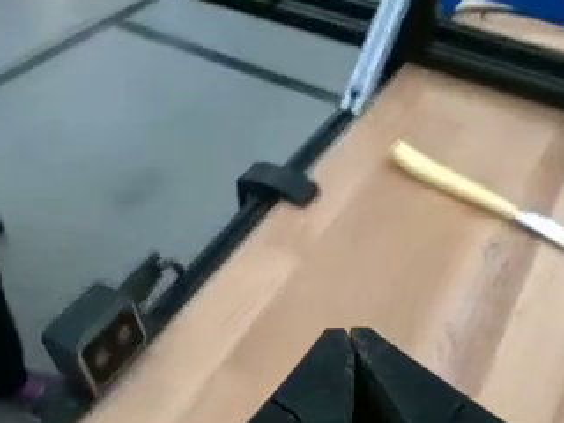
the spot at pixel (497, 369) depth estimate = 0.33m.
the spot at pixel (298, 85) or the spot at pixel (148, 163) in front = The spot at pixel (148, 163).
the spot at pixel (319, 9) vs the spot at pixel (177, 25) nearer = The spot at pixel (319, 9).
